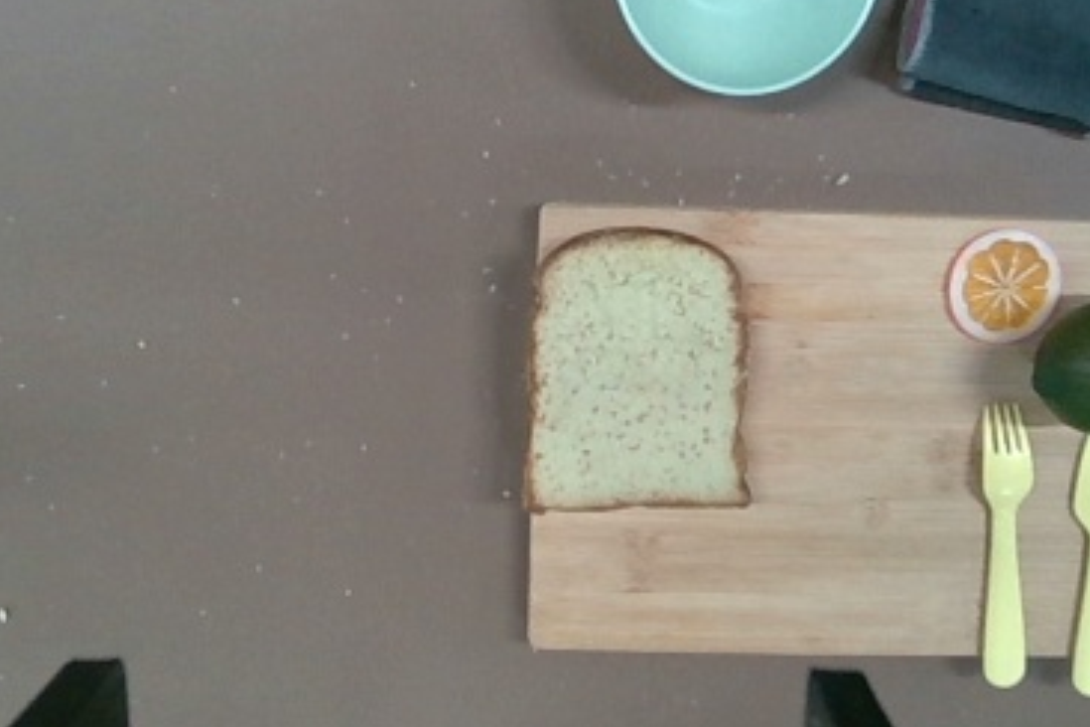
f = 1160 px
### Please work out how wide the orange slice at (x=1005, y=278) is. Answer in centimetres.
5.7 cm

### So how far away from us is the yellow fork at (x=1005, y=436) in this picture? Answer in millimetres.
583 mm

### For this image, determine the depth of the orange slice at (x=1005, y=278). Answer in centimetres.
57.1 cm

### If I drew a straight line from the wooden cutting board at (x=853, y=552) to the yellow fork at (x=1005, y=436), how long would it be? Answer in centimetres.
9.8 cm

